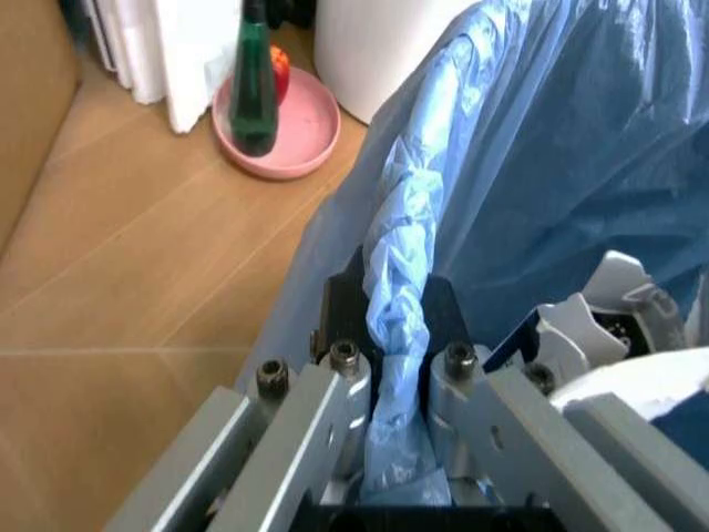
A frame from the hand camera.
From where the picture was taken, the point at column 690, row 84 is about 15.8 centimetres away.
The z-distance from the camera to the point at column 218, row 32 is 55.4 centimetres.
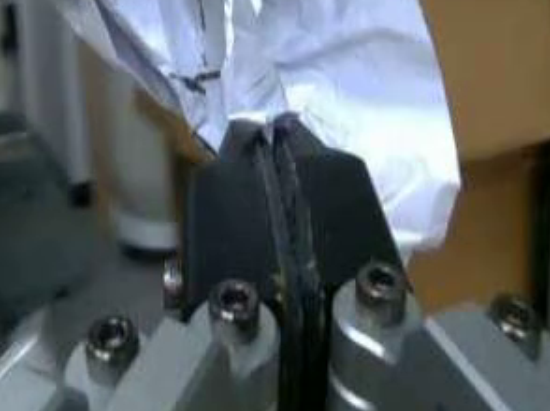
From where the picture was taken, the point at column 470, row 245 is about 82.3 centimetres away.
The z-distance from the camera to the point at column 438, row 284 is 81.3 centimetres.
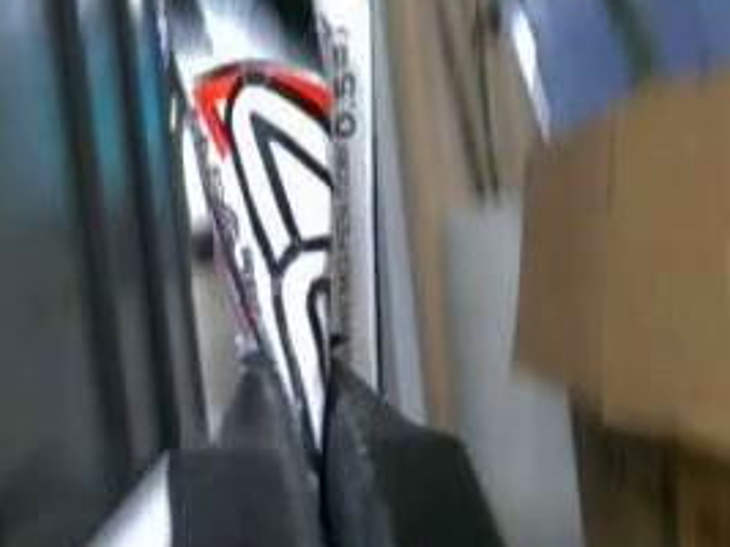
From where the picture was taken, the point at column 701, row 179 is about 62.3 centimetres away.
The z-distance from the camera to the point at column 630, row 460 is 80.4 centimetres.
